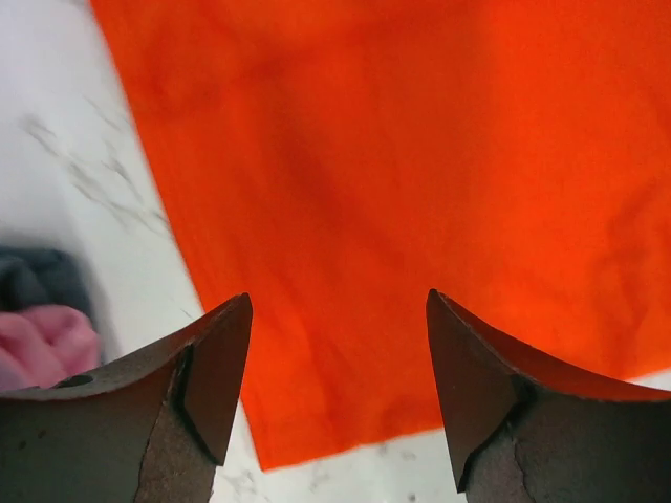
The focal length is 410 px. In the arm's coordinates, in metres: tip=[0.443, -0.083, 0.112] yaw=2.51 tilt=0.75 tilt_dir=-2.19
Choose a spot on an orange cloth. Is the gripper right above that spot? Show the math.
Orange cloth: at (354, 156)
Where the gripper would land: (341, 264)
Gap right in the picture ≈ 0.008 m
Gap up in the picture ≈ 0.062 m
Picture right, in the arm's axes = (cos(yaw), sin(yaw)) = (cos(2.51), sin(2.51)) = (-0.807, 0.590)
Picture up, in the arm's axes = (-sin(yaw), cos(yaw)) = (-0.590, -0.807)
Move = gap right * picture right + gap up * picture up = 0.008 * (-0.807, 0.590) + 0.062 * (-0.590, -0.807) = (-0.043, -0.045) m
Goal = tip + move = (0.443, -0.083) + (-0.043, -0.045) = (0.400, -0.128) m
Distance to move = sqrt((-0.043)^2 + (-0.045)^2) = 0.062 m
Lined up (within 0.02 m)? 0.062 >= 0.02, so no
